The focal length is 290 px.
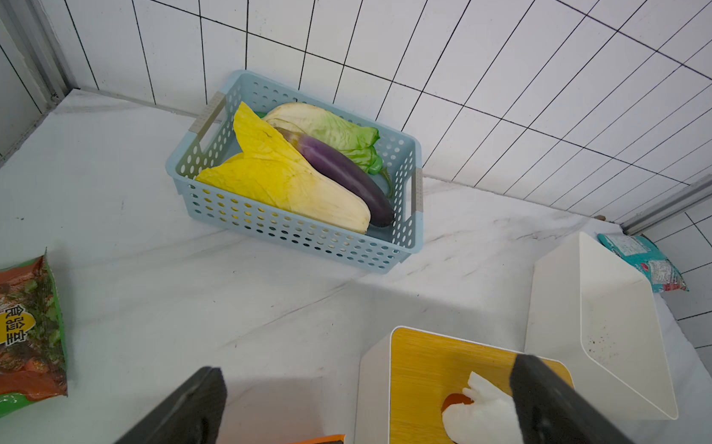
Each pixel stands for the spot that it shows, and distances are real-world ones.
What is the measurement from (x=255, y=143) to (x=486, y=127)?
1.307ft

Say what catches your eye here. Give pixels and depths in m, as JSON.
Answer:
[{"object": "white tissue", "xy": [482, 416], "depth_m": 0.268}]

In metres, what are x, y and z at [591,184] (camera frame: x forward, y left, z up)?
(0.622, -0.504, 0.077)

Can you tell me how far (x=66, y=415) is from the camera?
0.23 m

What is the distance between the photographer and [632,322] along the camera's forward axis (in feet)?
1.44

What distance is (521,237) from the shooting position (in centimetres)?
55.6

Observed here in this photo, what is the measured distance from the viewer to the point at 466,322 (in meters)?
0.41

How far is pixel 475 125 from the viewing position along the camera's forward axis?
0.50 meters

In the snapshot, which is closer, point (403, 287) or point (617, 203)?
point (403, 287)

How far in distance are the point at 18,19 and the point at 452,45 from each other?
1.755ft

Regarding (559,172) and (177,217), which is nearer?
(177,217)

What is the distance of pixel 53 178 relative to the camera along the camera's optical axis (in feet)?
1.05

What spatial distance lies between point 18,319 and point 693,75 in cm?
86.8

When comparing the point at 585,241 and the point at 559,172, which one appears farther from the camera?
the point at 559,172

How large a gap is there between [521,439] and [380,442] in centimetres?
12.9

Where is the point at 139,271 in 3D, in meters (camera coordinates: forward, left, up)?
(0.304, 0.231, -0.049)

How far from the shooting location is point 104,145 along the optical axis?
0.36 meters

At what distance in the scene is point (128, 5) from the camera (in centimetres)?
33.7
